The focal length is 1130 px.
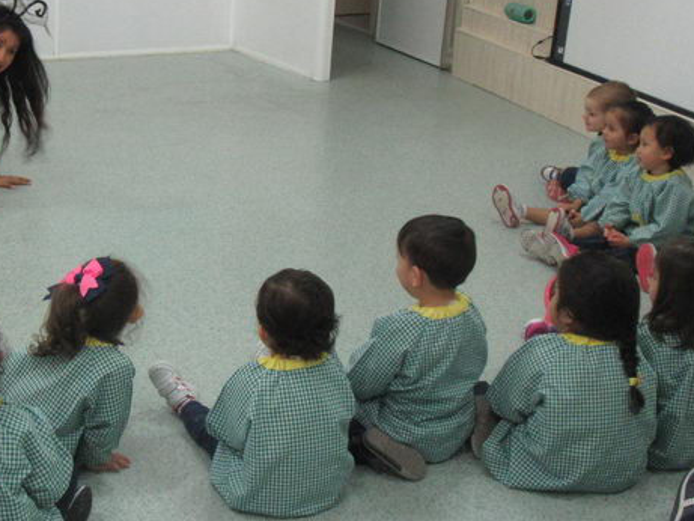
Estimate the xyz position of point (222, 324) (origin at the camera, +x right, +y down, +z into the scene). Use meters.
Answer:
(-0.33, 0.17, 3.01)

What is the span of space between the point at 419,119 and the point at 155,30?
1.78 m

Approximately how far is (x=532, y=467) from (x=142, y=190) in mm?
2059

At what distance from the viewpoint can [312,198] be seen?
4023 millimetres

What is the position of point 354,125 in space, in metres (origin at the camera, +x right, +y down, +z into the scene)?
(0.03, -0.60, 5.00)

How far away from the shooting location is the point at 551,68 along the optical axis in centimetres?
537

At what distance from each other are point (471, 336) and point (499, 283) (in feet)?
3.67

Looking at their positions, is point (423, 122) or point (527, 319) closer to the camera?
point (527, 319)

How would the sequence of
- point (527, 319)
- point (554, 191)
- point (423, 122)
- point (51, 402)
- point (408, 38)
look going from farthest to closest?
point (408, 38) > point (423, 122) > point (554, 191) > point (527, 319) > point (51, 402)

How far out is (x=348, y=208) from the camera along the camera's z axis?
156 inches

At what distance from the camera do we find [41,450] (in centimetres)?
185

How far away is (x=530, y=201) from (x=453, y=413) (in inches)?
76.8

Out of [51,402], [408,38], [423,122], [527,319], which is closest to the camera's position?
[51,402]

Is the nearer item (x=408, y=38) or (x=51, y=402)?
(x=51, y=402)

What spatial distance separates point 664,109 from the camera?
4707 millimetres

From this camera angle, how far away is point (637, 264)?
3.22m

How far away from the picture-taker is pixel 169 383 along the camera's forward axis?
2554 mm

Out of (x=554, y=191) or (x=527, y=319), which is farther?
(x=554, y=191)

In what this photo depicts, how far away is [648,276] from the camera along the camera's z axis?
266 cm

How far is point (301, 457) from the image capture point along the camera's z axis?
7.08 feet

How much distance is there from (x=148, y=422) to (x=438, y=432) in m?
0.63

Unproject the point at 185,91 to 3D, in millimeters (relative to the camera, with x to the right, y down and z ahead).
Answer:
(-782, -824, 5413)

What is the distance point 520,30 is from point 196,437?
375 centimetres
